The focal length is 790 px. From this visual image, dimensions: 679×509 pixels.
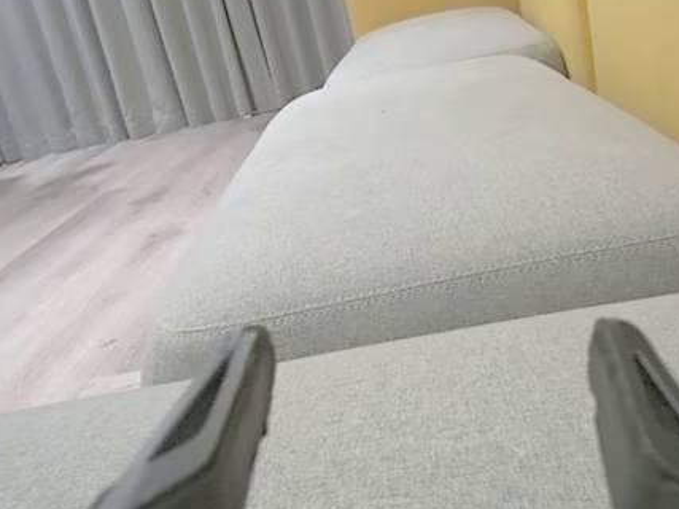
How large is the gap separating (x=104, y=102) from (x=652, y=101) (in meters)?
3.217

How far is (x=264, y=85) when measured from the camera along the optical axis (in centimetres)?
376.6

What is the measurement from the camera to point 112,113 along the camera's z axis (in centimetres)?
388.0

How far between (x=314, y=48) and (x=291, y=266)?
315.7 cm

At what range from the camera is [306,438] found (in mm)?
360

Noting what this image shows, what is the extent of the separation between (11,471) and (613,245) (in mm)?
452

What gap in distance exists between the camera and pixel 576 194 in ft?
2.221

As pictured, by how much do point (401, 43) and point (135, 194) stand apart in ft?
3.582

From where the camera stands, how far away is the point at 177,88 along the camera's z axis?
3809 millimetres

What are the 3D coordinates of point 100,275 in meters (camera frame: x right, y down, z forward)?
(-0.576, 0.054, 1.984)

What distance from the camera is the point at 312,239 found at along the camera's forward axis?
28.19 inches

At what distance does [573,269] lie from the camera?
614mm

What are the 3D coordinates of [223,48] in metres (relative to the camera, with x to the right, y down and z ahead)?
(-0.524, -0.945, 3.726)

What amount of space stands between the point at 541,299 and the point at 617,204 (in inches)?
4.60

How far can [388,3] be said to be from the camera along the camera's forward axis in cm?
284.6

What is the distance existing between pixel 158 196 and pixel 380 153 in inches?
70.74

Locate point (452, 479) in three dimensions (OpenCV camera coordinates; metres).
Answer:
(0.045, 0.089, 0.304)

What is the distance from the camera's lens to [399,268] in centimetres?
64.5
